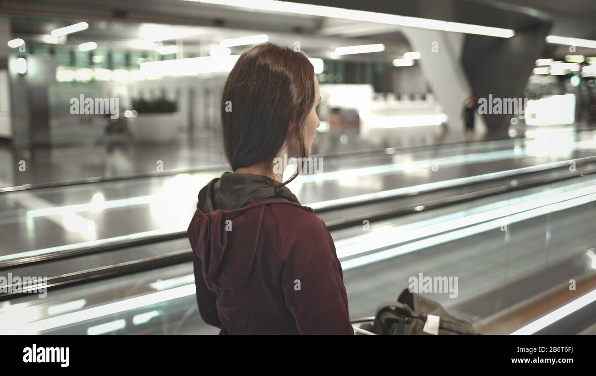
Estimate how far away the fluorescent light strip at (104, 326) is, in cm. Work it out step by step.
Opposite edges: (86, 333), (125, 323)
Real span ≈ 22.3 cm
Span in pixels = √((125 - 86)² + (333 - 323)²) = 40 px
Focal length ≈ 510 px
Distance from the camera = focal length · real span / span in pixels = 510 · 22.3 / 40 = 284.3 cm
